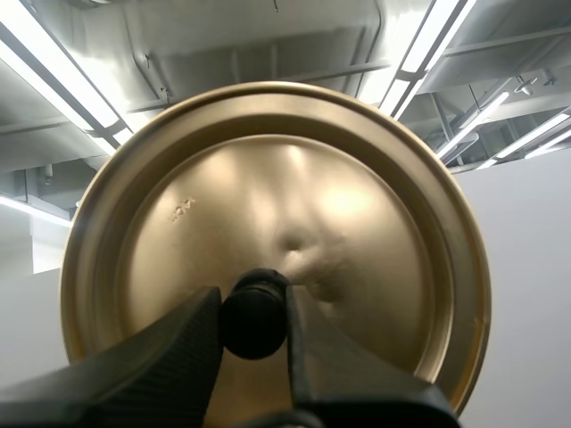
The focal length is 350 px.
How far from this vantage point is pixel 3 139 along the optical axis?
2.417 meters

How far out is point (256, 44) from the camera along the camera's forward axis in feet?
6.627

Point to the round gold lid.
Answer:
(294, 178)

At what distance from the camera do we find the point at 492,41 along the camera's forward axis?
2.414 metres

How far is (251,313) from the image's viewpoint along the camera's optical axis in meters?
0.123

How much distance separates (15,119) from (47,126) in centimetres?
17.3

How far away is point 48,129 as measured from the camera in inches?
94.87

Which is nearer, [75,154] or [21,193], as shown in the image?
[75,154]

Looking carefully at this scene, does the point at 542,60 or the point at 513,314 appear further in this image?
the point at 542,60

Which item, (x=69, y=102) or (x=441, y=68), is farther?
(x=441, y=68)

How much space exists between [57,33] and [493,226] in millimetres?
2194

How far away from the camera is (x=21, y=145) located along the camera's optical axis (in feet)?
8.283

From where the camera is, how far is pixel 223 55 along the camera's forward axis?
2046mm

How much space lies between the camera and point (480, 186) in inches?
20.71

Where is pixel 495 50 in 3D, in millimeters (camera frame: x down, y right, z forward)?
(-1197, 1494, 2519)

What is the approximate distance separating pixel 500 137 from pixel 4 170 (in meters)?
5.568

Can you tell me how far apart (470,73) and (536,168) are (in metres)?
2.666

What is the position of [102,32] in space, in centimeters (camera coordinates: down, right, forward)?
(-96.9, -101.5, 183.7)
